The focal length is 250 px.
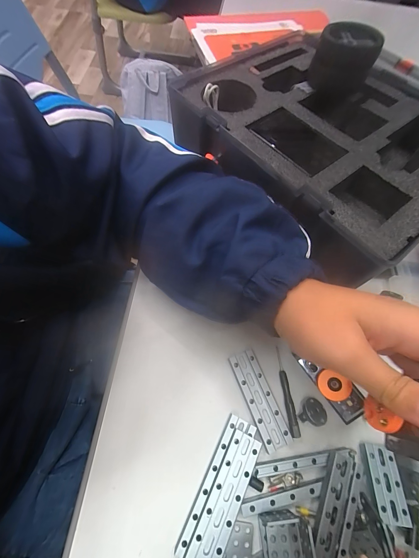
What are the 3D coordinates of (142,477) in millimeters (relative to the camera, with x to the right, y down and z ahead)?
(-53, 155, 193)

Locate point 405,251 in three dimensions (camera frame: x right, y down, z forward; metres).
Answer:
(0.156, -0.022, 0.196)

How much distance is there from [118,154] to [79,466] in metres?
0.371

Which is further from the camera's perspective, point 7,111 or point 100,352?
point 100,352

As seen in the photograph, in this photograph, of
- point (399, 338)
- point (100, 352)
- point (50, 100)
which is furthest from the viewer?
point (100, 352)

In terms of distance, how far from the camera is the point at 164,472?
7.65 inches

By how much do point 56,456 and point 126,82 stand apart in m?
1.125

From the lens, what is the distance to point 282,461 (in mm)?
198

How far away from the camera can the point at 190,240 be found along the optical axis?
195 millimetres

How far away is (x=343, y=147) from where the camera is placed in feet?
0.823

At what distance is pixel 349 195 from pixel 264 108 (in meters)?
0.136

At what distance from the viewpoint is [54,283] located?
25.7 cm

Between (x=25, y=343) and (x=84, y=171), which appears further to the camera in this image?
(x=25, y=343)

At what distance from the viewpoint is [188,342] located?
0.238 metres

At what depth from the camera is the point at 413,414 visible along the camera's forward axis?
119 millimetres

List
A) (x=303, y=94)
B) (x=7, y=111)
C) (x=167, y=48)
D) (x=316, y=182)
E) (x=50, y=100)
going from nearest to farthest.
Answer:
(x=7, y=111)
(x=50, y=100)
(x=316, y=182)
(x=303, y=94)
(x=167, y=48)

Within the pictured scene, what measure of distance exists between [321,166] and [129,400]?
28.1 cm

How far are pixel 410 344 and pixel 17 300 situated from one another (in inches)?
11.16

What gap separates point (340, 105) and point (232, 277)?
0.276m

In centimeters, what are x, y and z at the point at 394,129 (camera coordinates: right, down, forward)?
(19.7, -15.9, 26.2)

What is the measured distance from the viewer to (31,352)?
0.823ft

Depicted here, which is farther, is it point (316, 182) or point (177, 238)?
point (316, 182)

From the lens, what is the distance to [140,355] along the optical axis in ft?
0.755
